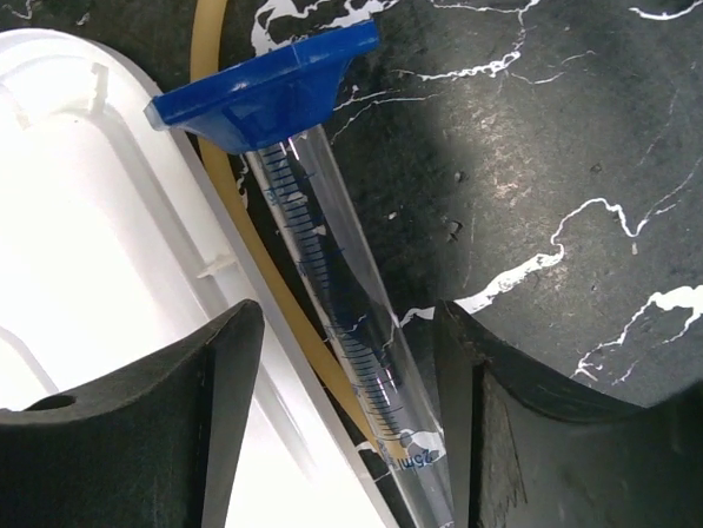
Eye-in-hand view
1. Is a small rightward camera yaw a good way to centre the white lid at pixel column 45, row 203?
no
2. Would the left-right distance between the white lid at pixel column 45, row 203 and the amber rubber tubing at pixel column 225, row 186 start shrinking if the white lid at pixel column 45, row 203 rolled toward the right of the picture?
yes
